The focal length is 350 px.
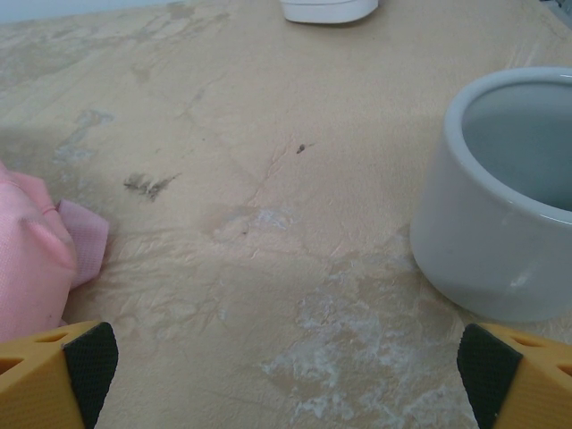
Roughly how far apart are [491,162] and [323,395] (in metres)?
0.12

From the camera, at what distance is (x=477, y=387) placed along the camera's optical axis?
0.283 ft

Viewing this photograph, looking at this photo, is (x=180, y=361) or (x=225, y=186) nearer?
(x=180, y=361)

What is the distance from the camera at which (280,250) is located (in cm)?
18.0

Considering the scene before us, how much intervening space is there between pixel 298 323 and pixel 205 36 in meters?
0.28

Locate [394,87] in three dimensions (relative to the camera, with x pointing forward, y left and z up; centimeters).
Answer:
(25.2, -8.0, 9.0)

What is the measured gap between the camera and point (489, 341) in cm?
8.2

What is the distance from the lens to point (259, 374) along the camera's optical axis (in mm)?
145

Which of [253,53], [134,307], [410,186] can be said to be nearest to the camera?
[134,307]

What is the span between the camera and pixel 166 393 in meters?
0.14

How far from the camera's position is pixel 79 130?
25.8 centimetres

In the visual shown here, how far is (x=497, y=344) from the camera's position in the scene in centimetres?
7.9

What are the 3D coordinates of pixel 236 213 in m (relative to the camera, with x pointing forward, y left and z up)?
(0.197, 0.027, 0.000)

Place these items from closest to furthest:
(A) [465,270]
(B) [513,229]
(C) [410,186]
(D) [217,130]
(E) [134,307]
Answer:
(B) [513,229]
(A) [465,270]
(E) [134,307]
(C) [410,186]
(D) [217,130]

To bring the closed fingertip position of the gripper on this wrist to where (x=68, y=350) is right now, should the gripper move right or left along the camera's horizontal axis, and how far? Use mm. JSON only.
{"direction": "left", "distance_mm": 48}

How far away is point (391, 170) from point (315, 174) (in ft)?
0.14

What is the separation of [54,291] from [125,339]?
0.04 meters

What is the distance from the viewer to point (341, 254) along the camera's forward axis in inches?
6.88

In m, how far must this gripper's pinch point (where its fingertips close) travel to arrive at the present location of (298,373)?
0.06

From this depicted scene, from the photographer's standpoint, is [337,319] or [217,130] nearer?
[337,319]

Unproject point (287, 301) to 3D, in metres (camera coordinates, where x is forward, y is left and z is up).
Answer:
(0.163, -0.002, -0.041)

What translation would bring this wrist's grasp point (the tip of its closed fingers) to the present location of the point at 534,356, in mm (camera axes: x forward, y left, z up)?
(-22, -51, 4)

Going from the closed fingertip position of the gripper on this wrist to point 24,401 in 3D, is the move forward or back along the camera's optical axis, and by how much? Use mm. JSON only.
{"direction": "back", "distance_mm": 29}

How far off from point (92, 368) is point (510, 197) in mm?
121

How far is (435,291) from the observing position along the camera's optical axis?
0.16 meters

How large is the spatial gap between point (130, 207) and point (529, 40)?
317 millimetres
